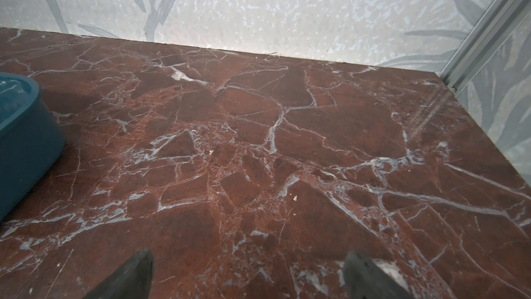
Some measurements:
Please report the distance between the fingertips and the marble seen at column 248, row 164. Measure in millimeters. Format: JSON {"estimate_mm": 133}
